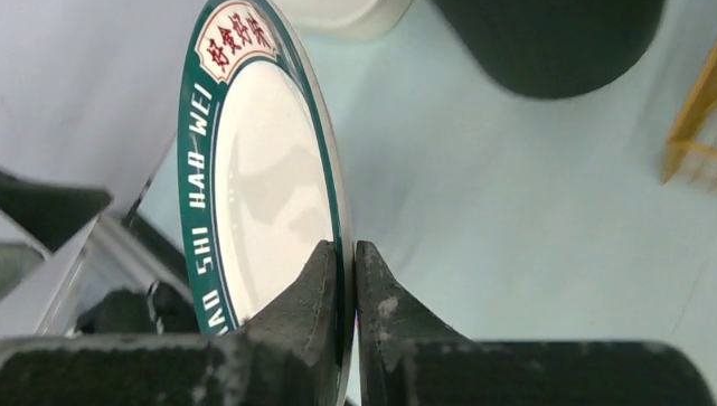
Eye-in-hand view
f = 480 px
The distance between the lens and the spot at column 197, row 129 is 27 centimetres.
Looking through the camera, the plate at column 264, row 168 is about 23 centimetres away.
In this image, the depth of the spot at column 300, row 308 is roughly 9 centimetres.
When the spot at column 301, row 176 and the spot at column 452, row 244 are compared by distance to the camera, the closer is the spot at column 301, row 176.
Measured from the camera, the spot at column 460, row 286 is 48 centimetres away.
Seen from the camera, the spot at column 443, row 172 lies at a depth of 52 centimetres.
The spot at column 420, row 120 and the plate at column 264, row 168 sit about 34 centimetres from each other.
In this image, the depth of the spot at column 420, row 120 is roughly 55 centimetres.
